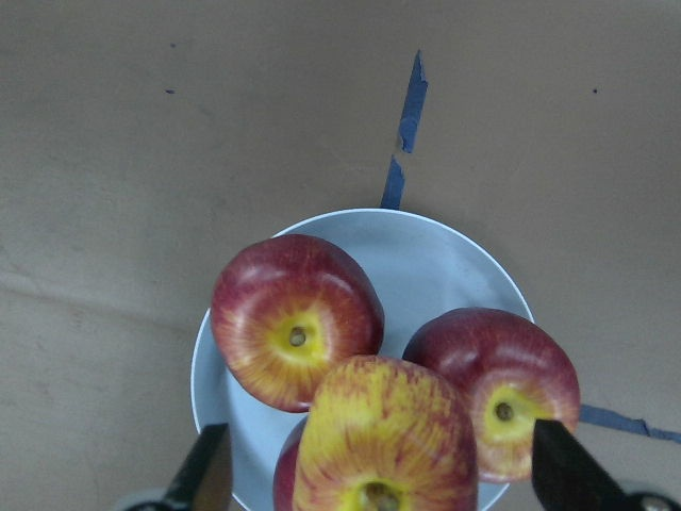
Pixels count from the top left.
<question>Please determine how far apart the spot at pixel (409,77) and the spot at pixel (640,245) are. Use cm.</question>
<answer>15.8 cm</answer>
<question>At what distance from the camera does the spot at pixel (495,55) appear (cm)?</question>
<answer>26.3 cm</answer>
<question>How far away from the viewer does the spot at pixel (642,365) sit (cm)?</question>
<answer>27.9 cm</answer>
